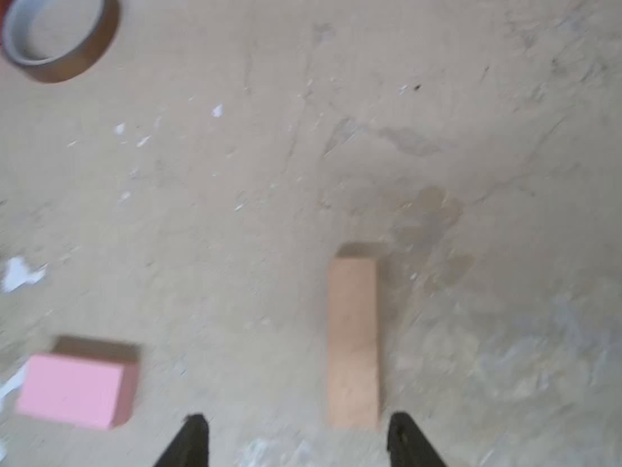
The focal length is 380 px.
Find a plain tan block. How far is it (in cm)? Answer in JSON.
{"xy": [352, 342], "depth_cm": 18.5}
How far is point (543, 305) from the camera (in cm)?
18.7
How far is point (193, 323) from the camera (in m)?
0.218
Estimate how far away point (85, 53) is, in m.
0.276
